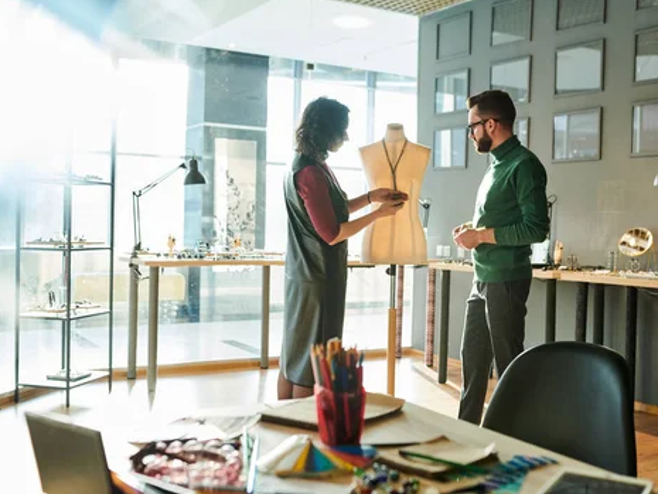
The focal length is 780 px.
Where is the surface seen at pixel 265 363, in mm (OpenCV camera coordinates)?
(-494, 900, 6078)

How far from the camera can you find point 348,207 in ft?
10.4

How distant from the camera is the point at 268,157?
24.6 ft

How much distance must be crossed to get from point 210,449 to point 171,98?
5.40 m

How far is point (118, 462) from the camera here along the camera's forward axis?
1.23 meters

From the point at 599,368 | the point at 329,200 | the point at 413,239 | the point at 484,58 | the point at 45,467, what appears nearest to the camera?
the point at 45,467

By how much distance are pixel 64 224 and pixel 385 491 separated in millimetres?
4149

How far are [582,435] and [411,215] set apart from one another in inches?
80.9

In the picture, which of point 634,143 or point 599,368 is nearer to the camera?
point 599,368

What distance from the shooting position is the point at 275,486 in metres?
1.14

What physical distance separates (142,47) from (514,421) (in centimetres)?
494

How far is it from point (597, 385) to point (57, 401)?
3966mm

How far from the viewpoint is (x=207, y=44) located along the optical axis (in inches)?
260

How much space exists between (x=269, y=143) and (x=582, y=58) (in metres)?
3.16

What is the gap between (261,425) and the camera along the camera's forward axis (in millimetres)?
1482

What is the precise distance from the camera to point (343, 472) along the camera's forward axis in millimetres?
1220

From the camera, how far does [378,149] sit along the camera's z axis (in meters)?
3.58

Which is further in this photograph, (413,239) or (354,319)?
(354,319)

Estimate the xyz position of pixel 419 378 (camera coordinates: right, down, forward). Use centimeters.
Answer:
(68, 98, 583)

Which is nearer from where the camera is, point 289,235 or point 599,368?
point 599,368

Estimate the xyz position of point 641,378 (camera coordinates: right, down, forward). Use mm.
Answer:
(1961, 825, 4854)

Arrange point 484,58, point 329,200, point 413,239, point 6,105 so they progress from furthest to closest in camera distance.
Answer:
point 484,58 → point 6,105 → point 413,239 → point 329,200

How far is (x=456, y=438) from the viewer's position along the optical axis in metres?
1.42
